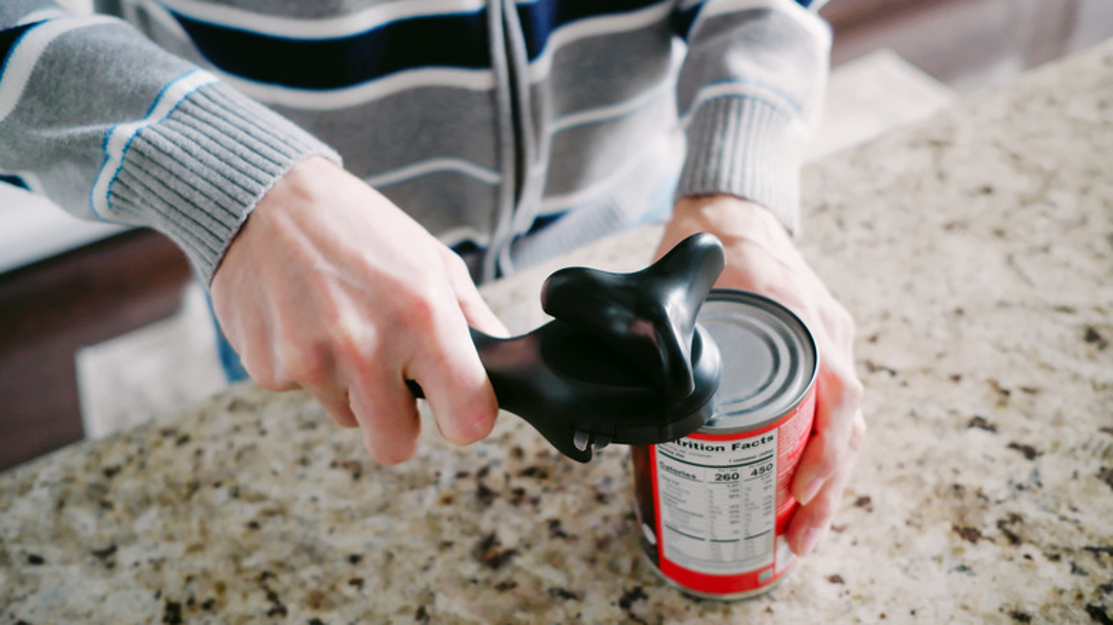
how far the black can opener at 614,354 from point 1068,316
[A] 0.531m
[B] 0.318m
[B] 0.318m
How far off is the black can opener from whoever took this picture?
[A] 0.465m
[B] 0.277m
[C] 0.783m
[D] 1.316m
[A] 0.465m
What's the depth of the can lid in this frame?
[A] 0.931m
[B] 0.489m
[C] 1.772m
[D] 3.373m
[B] 0.489m
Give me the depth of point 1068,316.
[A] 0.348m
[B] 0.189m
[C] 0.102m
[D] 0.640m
[D] 0.640m
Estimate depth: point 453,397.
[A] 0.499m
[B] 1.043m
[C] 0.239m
[A] 0.499m
